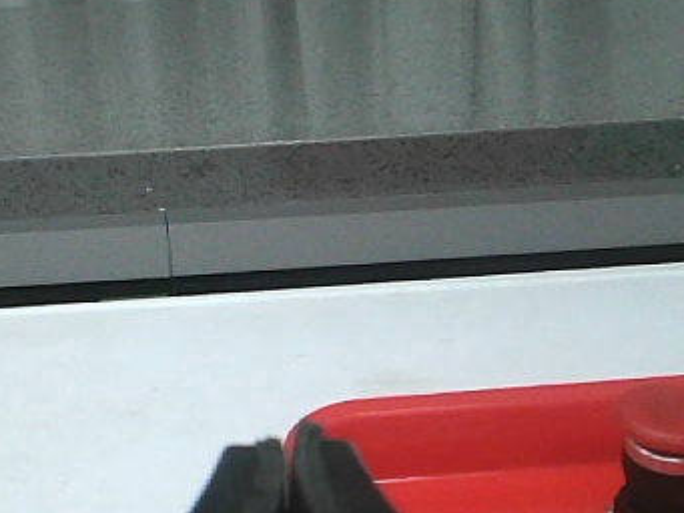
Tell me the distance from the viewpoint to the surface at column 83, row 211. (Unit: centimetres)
60.2 cm

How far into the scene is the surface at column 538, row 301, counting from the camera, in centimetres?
60.5 cm

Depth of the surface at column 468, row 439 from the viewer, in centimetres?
44.0 cm

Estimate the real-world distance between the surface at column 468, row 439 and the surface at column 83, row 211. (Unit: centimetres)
29.2 cm

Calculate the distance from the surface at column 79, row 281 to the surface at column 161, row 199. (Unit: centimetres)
8.1 cm

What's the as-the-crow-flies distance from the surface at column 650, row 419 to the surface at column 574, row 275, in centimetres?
30.3 cm

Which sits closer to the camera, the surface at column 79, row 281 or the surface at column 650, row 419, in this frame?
The surface at column 650, row 419

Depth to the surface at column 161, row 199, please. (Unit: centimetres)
60.4 cm

